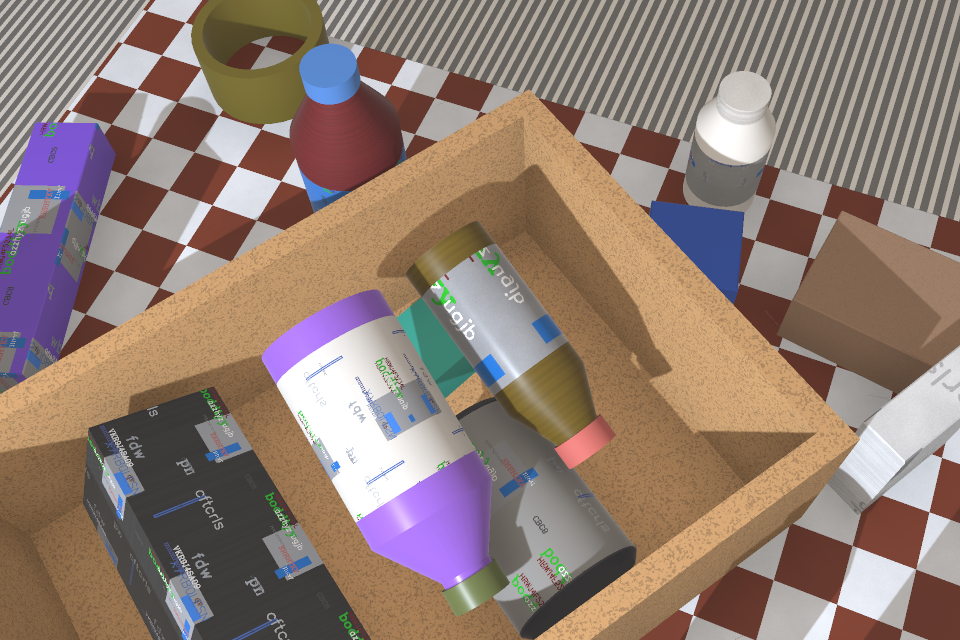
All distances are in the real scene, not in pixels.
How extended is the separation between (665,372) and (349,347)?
21.1 cm

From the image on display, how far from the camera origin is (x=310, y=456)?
1.988 feet

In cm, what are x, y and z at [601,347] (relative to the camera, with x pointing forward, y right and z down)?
(63.0, 7.5, 1.7)

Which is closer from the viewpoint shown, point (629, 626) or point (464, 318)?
point (629, 626)

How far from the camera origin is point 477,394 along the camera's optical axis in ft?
2.032

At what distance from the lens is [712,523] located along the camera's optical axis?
1.497ft

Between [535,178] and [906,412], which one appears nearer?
[906,412]

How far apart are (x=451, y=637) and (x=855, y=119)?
119.4 centimetres

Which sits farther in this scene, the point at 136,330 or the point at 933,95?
the point at 933,95

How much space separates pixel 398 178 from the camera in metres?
0.554

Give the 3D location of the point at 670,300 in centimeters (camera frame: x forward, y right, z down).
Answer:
(53.5, 10.0, -1.0)

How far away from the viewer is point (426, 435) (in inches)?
18.45

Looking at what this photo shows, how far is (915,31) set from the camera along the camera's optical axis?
1.570m

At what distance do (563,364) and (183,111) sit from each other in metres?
0.384

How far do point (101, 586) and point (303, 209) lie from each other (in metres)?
0.270

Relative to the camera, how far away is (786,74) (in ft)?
5.061

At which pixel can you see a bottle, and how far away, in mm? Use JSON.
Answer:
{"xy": [510, 341], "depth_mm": 509}

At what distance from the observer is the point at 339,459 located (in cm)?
47.1
